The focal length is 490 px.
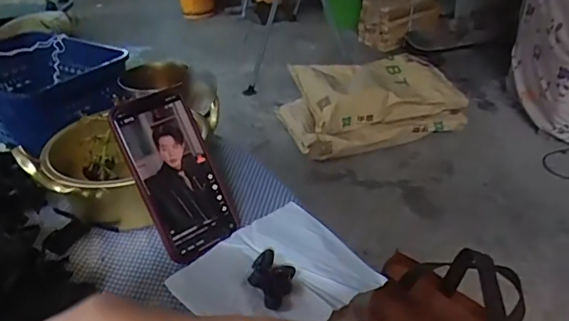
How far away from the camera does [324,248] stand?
478mm

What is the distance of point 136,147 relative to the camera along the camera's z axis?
1.506 feet

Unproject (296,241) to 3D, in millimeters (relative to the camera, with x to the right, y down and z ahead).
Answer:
(12, 80, 481)

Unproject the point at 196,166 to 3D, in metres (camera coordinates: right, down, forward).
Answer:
(-0.087, 0.006, 0.487)

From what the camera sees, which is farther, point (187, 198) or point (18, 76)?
point (18, 76)

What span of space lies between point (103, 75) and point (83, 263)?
0.983 feet

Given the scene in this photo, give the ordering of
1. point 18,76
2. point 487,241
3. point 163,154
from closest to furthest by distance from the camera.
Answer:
point 163,154, point 18,76, point 487,241

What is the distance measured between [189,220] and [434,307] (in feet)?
1.460

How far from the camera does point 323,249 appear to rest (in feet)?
1.562

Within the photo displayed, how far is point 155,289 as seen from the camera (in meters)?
0.442

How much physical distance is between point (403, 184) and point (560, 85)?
829 mm

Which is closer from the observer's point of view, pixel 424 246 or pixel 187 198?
pixel 187 198

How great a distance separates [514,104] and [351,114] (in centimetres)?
89.1

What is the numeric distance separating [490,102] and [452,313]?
6.782 feet

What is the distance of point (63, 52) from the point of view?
782 mm

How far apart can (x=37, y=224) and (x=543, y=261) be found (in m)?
1.572

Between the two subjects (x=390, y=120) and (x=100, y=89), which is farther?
(x=390, y=120)

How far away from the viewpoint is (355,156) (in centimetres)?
210.2

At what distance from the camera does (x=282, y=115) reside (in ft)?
7.877

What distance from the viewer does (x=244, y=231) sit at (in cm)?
49.6

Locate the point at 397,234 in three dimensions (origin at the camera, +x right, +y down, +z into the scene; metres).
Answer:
(0.390, 0.256, 1.699)

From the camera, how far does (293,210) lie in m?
0.531

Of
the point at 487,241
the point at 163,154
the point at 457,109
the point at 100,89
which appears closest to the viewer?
the point at 163,154
